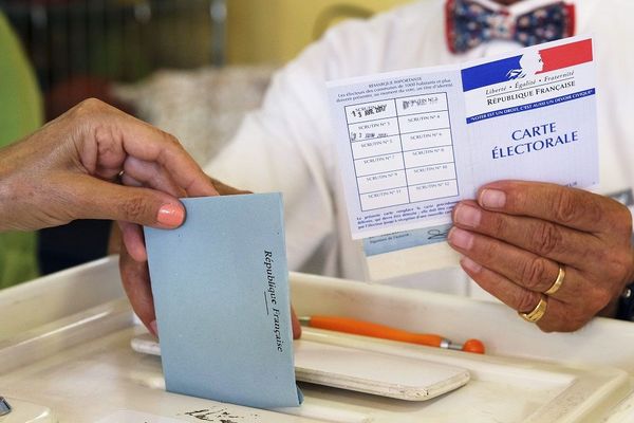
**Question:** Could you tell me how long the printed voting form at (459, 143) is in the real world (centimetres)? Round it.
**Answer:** about 19 cm

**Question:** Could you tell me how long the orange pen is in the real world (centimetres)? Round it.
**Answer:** about 14 cm

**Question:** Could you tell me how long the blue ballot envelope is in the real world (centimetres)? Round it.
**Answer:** about 14 cm

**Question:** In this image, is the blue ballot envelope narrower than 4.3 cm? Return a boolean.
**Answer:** false

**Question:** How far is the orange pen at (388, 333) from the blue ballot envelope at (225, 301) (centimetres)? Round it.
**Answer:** about 18 cm

